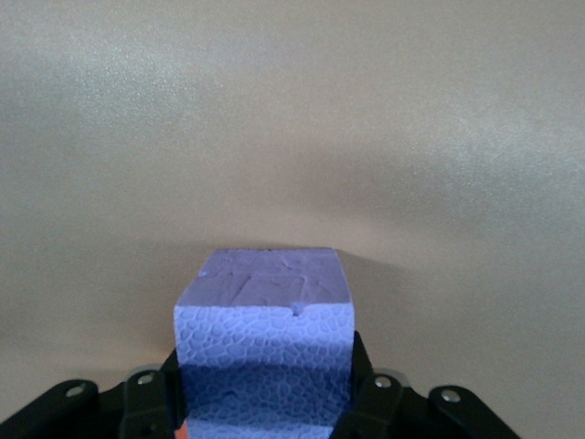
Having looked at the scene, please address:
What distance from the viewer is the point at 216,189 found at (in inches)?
6.48

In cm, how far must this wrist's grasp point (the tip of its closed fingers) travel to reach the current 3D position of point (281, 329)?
5.5

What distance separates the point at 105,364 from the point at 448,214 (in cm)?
19.2

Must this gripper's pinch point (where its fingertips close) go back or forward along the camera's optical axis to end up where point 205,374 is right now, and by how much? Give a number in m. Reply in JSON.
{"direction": "back", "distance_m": 0.045}

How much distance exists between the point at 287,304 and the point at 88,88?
5.10 inches

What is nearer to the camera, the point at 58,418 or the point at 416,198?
the point at 58,418

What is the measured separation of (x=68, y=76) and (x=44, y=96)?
1.5 centimetres

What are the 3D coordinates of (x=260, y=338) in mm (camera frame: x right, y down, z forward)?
(-12, 38, 118)

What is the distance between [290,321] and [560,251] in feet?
0.46

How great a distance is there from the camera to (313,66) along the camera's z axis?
15.1 cm

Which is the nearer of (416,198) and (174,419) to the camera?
(174,419)

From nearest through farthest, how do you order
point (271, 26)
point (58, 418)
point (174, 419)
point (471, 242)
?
point (58, 418) → point (174, 419) → point (271, 26) → point (471, 242)

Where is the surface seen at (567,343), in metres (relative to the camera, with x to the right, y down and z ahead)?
(0.138, 0.061, 0.179)

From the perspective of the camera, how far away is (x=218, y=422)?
12.3 cm

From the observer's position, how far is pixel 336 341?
11.9 centimetres

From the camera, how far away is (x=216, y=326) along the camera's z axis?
0.12 m

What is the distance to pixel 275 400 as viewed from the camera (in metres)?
0.12

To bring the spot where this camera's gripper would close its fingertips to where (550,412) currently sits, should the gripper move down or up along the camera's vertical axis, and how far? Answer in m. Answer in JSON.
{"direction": "down", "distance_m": 0.039}

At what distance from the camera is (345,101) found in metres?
0.15

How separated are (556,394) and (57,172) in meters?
0.28

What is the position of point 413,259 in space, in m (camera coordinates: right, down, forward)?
(0.057, 0.017, 0.170)

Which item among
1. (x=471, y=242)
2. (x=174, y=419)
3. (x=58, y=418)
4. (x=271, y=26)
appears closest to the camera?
(x=58, y=418)

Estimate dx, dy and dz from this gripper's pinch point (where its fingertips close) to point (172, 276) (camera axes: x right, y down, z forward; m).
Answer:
(-0.051, -0.036, 0.011)

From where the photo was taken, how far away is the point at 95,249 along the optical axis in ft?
0.57

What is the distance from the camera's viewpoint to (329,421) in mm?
125

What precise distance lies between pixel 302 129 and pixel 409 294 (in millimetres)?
95

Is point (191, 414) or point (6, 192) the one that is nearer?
point (191, 414)
